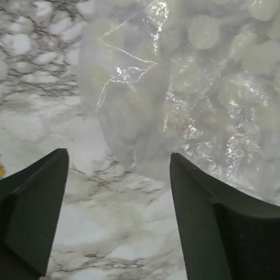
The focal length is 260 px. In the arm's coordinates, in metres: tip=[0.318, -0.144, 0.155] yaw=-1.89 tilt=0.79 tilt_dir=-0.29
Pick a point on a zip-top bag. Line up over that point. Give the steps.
Zip-top bag: pixel (204, 64)
Where the gripper would land: (126, 132)
Offset right in the picture ≈ 0.085 m
Offset up in the picture ≈ 0.072 m
Picture right, in the arm's axes = (cos(yaw), sin(yaw)) = (cos(-1.89), sin(-1.89)) = (-0.314, -0.949)
Picture up, in the arm's axes = (-sin(yaw), cos(yaw)) = (0.949, -0.314)
Move = offset right * picture right + offset up * picture up = 0.085 * (-0.314, -0.949) + 0.072 * (0.949, -0.314) = (0.042, -0.103) m
Target = tip + move = (0.318, -0.144) + (0.042, -0.103) = (0.360, -0.247) m
Length of the move = sqrt(0.042^2 + (-0.103)^2) = 0.111 m
Lined up already (within 0.02 m)? 0.111 >= 0.02, so no
